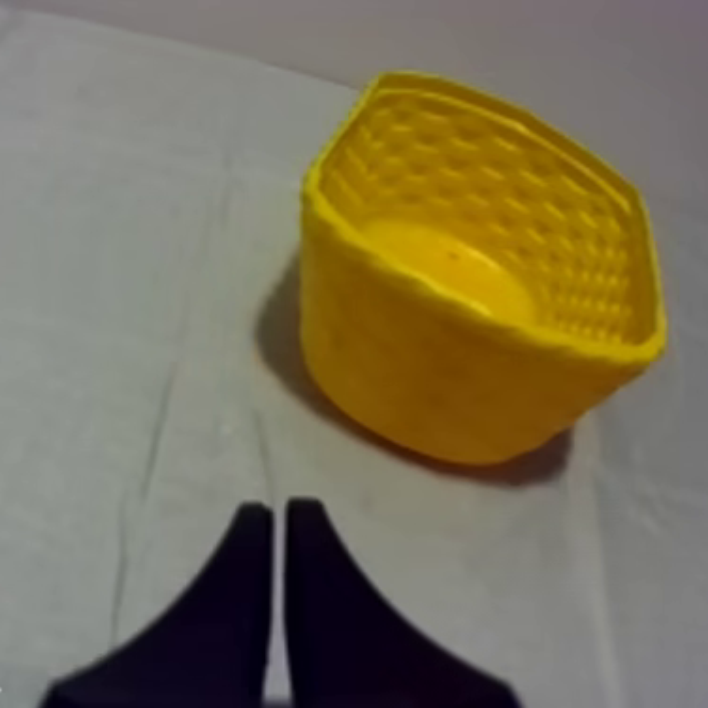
To slide the yellow basket near (482, 319) to the nearest side edge of the photo, which way should it move, left or right?
right

Pushing it away from the image centre, which direction does the yellow basket near (482, 319) go: right or left?
right

